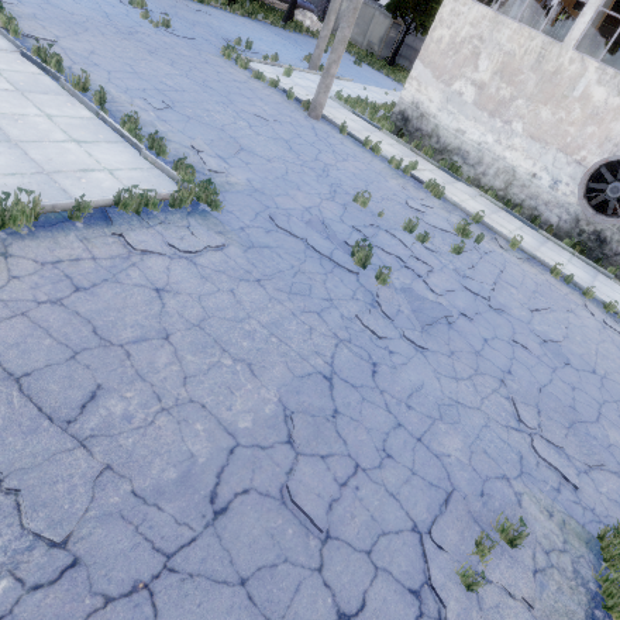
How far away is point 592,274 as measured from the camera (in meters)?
14.5

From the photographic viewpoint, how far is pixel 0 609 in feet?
10.9

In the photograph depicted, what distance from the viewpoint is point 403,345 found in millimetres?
7403

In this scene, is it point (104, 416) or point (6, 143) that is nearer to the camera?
point (104, 416)

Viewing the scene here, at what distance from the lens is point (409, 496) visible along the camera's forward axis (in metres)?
5.16

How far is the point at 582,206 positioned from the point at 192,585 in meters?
16.1

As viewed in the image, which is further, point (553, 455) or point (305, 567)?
point (553, 455)

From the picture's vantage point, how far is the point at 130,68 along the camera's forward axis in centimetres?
1286

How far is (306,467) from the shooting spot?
4.99 meters

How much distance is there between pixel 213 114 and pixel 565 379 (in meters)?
10.9

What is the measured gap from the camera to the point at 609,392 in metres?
8.71

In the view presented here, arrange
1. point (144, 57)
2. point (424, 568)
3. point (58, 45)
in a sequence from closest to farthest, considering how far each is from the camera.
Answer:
point (424, 568) < point (58, 45) < point (144, 57)

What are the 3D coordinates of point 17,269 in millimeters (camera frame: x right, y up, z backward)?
(-3490, 487, -5774)

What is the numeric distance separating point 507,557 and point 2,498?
500cm

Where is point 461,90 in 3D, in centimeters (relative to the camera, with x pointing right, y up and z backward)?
(588, 841, -1675)

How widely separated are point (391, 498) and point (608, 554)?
9.63ft

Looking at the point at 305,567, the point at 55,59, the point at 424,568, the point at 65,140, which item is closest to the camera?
the point at 305,567

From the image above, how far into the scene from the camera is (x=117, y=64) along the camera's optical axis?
12733 millimetres

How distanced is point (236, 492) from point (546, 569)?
3.68m

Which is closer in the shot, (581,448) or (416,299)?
(581,448)

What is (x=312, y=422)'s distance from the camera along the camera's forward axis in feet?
17.8

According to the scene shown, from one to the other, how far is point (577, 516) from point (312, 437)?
382 cm

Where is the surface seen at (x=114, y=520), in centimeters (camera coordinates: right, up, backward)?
(-162, -178, -399)
